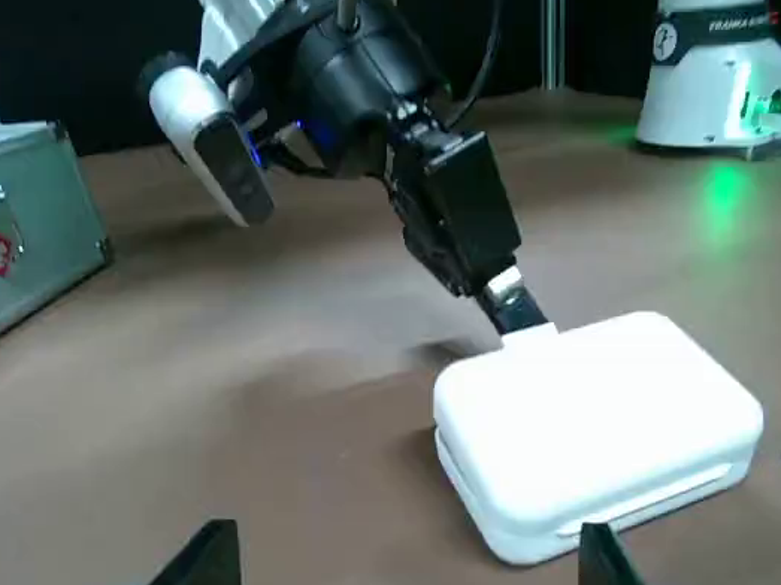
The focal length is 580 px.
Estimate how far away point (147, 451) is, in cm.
27.3
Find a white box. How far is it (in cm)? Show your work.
Location: (611, 423)
Opposite edges: (451, 478), (724, 371)
Size in pixels = √((724 − 451)² + (478 − 371)²) = 293 px
Actual size ≈ 11.0 cm
Depth = focal length × actual size / size in pixels = 580 × 11.0 / 293 = 21.8 cm
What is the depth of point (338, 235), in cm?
52.9
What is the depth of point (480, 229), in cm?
24.1
